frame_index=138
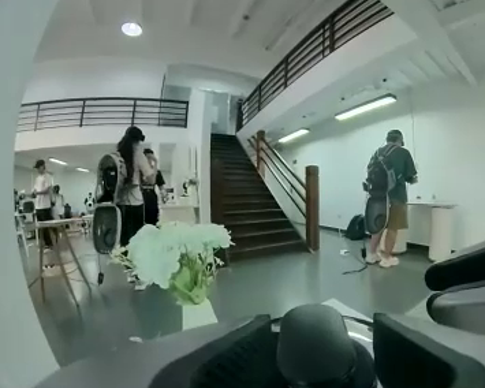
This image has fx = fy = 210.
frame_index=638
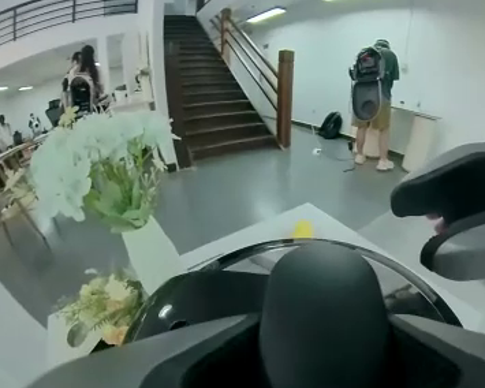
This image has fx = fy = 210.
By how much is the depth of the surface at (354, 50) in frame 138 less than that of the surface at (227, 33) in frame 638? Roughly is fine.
1.6m.

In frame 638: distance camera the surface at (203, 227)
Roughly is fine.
1.5m.

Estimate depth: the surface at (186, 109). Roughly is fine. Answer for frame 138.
6.5m.

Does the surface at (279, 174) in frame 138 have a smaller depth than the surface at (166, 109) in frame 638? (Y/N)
N.

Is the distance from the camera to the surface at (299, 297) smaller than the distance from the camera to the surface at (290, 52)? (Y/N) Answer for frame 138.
Y.

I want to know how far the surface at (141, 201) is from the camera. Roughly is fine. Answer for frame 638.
0.3m.

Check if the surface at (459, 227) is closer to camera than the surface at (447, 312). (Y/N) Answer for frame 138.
N.

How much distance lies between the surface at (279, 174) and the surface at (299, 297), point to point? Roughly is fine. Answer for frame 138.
2.8m.

